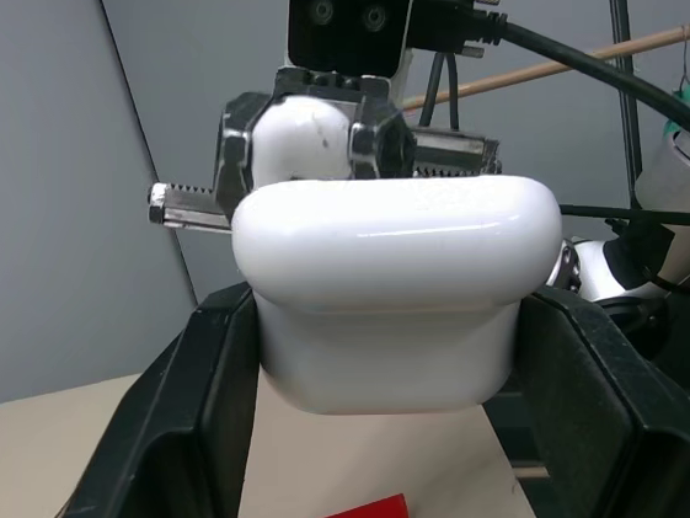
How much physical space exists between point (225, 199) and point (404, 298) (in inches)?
1.94

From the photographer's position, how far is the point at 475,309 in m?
0.077

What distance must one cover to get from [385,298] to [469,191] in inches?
0.79

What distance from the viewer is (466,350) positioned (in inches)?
3.37

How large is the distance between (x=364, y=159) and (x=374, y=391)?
47 mm

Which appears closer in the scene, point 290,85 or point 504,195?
point 504,195

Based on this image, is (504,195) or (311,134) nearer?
(504,195)

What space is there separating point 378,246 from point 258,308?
0.028m

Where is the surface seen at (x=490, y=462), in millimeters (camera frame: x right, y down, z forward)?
(104, 146, 344)

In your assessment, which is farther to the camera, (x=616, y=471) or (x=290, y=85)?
(x=290, y=85)

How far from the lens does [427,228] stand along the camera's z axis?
0.231 feet

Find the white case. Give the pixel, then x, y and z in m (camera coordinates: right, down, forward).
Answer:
[391, 294], at (0.007, 0.005, 0.074)

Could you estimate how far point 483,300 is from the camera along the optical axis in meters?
0.074

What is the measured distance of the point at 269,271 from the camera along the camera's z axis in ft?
0.227

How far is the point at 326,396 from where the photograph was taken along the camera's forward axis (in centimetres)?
9.0

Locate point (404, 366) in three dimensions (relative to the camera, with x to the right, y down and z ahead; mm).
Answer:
(11, 19, 87)

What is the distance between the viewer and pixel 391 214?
71 millimetres

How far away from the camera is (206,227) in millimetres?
131
